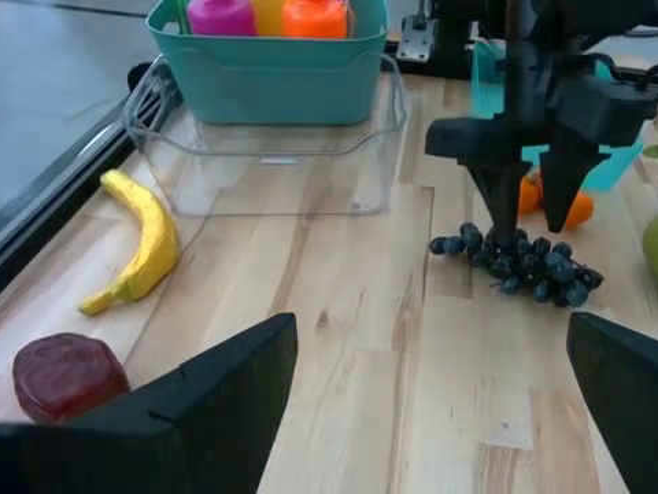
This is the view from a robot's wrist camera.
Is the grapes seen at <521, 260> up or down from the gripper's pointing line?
It's down.

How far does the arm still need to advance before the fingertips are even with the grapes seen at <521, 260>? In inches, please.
About 10.7 in, forward only.

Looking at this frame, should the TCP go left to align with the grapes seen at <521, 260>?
No.

